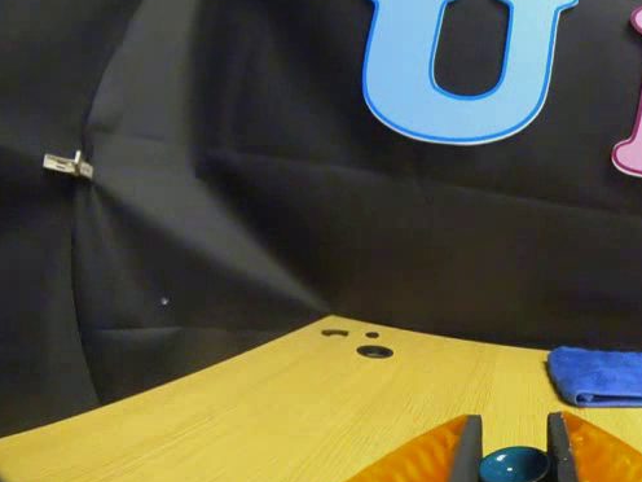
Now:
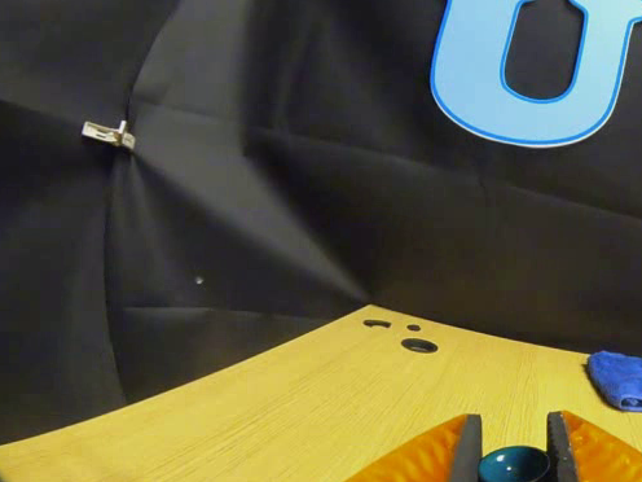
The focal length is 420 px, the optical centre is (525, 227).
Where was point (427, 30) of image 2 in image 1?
[358, 38]
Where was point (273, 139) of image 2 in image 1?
[222, 158]
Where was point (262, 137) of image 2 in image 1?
[211, 158]
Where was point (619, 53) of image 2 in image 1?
[547, 42]
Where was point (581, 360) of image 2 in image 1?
[542, 357]
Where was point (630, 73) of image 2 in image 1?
[561, 61]
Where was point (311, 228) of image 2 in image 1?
[265, 243]
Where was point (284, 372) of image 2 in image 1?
[235, 381]
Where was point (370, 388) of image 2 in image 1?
[318, 393]
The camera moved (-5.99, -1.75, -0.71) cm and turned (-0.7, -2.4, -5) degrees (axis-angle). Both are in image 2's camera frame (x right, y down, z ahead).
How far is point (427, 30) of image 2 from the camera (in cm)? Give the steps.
Match in image 1: (358, 38)
Lens distortion: too large to triangulate
Depth by eye ≈ 60.4 cm
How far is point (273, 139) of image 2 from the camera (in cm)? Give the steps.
Match in image 1: (222, 158)
Lens distortion: too large to triangulate
Depth by eye ≈ 60.4 cm
